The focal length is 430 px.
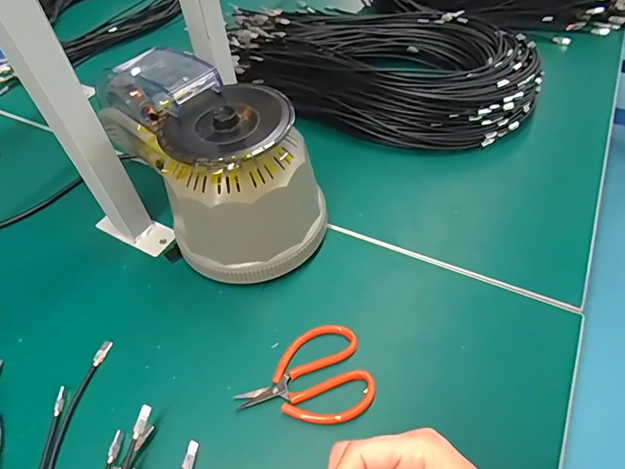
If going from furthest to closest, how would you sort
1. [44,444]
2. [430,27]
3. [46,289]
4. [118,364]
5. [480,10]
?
[480,10] > [430,27] > [46,289] > [118,364] > [44,444]

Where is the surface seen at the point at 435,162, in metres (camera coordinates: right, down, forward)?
(0.153, -0.089, 0.532)

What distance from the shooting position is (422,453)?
0.225 meters

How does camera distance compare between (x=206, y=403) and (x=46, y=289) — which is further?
(x=46, y=289)

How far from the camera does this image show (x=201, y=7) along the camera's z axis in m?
0.450

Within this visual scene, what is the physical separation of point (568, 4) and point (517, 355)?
0.638 m

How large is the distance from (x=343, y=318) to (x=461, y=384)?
0.124m

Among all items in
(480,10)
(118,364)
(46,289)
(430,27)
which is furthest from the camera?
(480,10)

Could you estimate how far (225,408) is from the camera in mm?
357

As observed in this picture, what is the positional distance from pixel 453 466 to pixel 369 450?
0.043 m

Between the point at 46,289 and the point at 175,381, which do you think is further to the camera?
the point at 46,289

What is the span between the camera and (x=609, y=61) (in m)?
0.693

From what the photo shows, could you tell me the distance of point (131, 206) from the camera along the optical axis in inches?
17.89

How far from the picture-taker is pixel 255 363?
38.1 cm

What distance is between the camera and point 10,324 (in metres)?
0.425

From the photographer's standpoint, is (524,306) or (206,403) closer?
(206,403)

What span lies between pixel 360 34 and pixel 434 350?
1.692ft

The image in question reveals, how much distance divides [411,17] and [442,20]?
0.051 m

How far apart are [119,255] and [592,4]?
0.826 metres

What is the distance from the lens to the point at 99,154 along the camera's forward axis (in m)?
0.400

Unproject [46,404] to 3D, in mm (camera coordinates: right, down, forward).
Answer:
(-233, 149, 373)

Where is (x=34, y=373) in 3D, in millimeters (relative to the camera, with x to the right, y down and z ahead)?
(-256, 128, 391)

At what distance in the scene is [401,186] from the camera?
0.506 m
